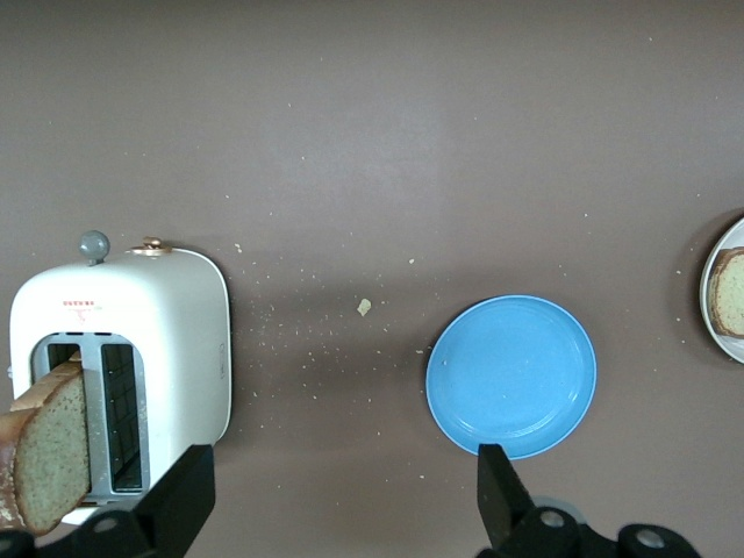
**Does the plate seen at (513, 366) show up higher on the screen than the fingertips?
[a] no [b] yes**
[b] yes

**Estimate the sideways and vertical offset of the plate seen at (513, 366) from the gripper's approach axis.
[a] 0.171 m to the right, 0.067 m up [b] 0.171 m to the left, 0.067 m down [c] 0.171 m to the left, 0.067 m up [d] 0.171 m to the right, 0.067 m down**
[d] 0.171 m to the right, 0.067 m down

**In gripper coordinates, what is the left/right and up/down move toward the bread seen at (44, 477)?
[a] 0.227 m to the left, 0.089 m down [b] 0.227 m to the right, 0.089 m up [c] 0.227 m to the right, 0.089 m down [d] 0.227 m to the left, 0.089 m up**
[a] 0.227 m to the left, 0.089 m down

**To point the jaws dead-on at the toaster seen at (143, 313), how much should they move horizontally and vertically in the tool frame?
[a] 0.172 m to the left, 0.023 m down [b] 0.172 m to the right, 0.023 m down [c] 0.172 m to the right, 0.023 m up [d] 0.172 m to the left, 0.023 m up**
[d] 0.172 m to the left, 0.023 m up

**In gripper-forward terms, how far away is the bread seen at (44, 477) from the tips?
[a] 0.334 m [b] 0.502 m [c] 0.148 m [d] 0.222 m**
[c] 0.148 m

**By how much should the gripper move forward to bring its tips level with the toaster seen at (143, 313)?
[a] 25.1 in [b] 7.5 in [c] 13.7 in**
[b] 7.5 in

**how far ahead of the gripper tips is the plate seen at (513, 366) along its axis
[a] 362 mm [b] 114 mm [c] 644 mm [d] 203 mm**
[a] 362 mm

